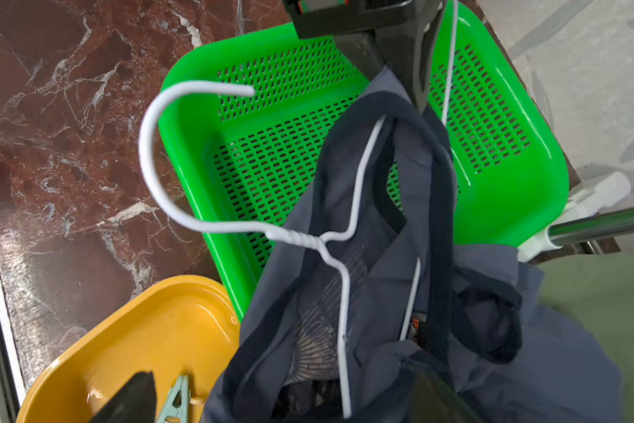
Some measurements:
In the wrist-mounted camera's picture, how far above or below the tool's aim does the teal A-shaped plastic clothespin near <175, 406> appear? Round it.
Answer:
A correction of 7 inches down.
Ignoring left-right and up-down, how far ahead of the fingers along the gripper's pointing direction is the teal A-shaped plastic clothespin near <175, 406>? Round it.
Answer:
5 inches.
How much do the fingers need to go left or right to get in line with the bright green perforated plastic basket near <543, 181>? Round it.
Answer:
Close to 11 inches to the right.
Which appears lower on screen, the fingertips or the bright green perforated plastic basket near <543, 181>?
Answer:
The fingertips are lower in the shot.
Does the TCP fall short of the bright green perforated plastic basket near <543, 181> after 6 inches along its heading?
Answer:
yes
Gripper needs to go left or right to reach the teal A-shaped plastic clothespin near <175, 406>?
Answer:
Left.
